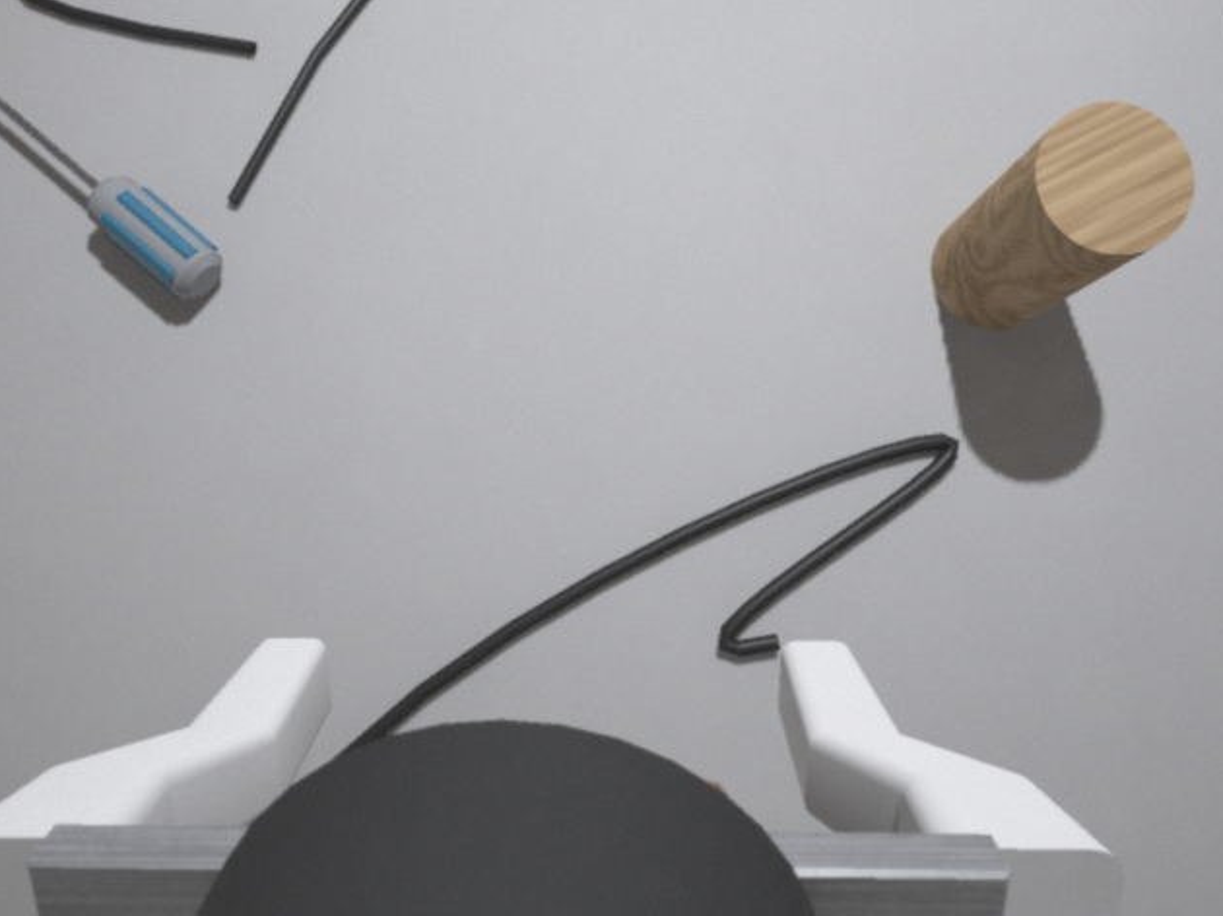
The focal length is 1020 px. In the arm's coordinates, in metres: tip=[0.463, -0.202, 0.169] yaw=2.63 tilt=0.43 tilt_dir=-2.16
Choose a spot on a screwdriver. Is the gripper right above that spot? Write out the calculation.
Screwdriver: at (138, 222)
Where the gripper would land: (571, 619)
Error right in the picture: about -0.148 m
Error up in the picture: about 0.133 m
Picture right, in the arm's axes = (cos(yaw), sin(yaw)) = (cos(2.63), sin(2.63)) = (-0.872, 0.490)
Picture up, in the arm's axes = (-sin(yaw), cos(yaw)) = (-0.490, -0.872)
Move = error right * picture right + error up * picture up = -0.148 * (-0.872, 0.490) + 0.133 * (-0.490, -0.872) = (0.064, -0.188) m
New position = tip + move = (0.463, -0.202) + (0.064, -0.188) = (0.527, -0.390) m
Distance to move = sqrt(0.064^2 + (-0.188)^2) = 0.199 m
Lined up (within 0.02 m)? 0.199 >= 0.02, so no
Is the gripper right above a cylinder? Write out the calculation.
Cylinder: at (1064, 216)
Where the gripper would land: (571, 619)
Error right in the picture: about 0.136 m
Error up in the picture: about 0.115 m
Picture right, in the arm's axes = (cos(yaw), sin(yaw)) = (cos(2.63), sin(2.63)) = (-0.872, 0.490)
Picture up, in the arm's axes = (-sin(yaw), cos(yaw)) = (-0.490, -0.872)
Move = error right * picture right + error up * picture up = 0.136 * (-0.872, 0.490) + 0.115 * (-0.490, -0.872) = (-0.175, -0.034) m
New position = tip + move = (0.463, -0.202) + (-0.175, -0.034) = (0.288, -0.236) m
Distance to move = sqrt((-0.175)^2 + (-0.034)^2) = 0.178 m
Lined up (within 0.02 m)? 0.178 >= 0.02, so no
